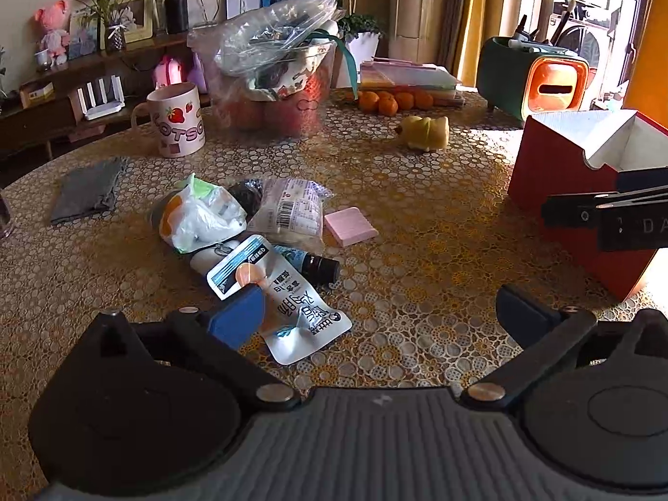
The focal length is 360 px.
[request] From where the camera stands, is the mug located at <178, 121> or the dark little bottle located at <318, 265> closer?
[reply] dark little bottle
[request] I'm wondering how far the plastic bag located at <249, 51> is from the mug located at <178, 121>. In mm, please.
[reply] 140
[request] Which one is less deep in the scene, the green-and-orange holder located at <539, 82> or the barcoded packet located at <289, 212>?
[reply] barcoded packet
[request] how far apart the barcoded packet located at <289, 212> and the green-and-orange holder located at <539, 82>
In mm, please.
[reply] 492
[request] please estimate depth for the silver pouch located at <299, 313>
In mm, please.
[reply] 259
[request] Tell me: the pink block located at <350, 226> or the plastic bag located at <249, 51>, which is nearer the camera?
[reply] pink block
